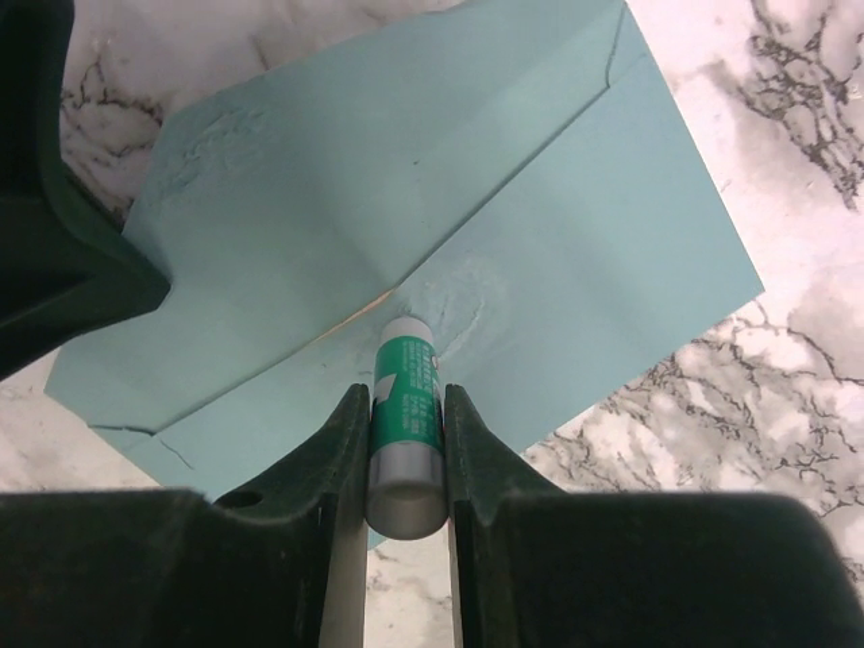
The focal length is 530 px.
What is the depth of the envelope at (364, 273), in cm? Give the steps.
Actual size ≈ 22.8 cm
Edge pixels: (59, 401), (689, 137)
Size in the image = √((689 - 59)² + (401 - 137)²) = 683 px
Distance from the camera = focal length · actual size / size in the image = 530 · 22.8 / 683 = 17.7 cm
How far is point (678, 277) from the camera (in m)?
0.183
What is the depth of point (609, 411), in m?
0.202
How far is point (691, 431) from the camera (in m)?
0.210
